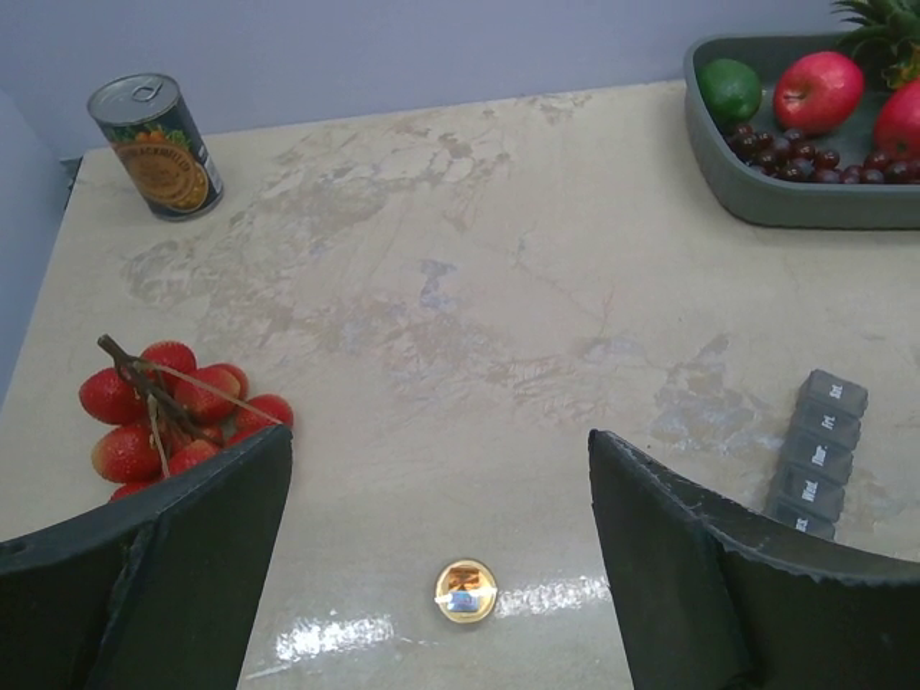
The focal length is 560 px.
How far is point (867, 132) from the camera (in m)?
0.59
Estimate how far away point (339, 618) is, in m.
0.34
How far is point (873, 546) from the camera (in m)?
0.36
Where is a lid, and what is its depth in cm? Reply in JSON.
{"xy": [135, 99], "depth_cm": 46.9}
